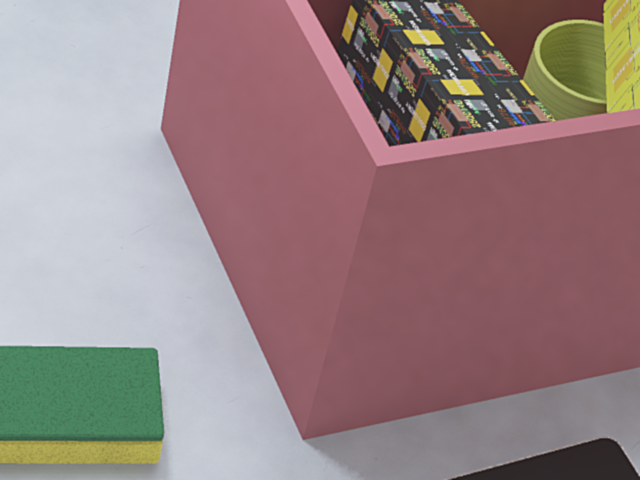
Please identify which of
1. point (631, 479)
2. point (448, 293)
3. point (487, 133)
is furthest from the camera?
point (631, 479)

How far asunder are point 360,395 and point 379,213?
6.08 inches

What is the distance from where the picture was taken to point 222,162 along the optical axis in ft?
3.551

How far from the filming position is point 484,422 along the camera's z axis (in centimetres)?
106.3

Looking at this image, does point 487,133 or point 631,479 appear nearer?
point 487,133

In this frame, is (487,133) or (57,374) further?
(57,374)

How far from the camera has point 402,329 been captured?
0.986 m

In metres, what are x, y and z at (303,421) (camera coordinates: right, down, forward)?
(-0.009, 0.102, 1.025)

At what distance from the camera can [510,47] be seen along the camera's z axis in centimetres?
123.9

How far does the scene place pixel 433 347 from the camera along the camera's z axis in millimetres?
1011

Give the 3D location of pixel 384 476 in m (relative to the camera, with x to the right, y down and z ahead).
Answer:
(0.036, 0.133, 1.024)

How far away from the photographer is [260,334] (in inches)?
42.07

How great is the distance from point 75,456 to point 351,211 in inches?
8.36

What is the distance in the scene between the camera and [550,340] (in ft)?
3.451

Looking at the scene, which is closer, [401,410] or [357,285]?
[357,285]

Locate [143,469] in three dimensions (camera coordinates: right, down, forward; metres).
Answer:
(-0.097, 0.126, 0.998)

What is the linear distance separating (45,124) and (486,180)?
14.48 inches

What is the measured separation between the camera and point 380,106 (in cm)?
109.9

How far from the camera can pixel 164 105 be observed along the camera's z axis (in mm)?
1170

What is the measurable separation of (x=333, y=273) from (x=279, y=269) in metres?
0.080

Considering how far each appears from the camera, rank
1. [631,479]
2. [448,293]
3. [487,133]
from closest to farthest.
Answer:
[487,133] < [448,293] < [631,479]

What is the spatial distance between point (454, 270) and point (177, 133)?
10.39 inches

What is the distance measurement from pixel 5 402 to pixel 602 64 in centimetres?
46.0
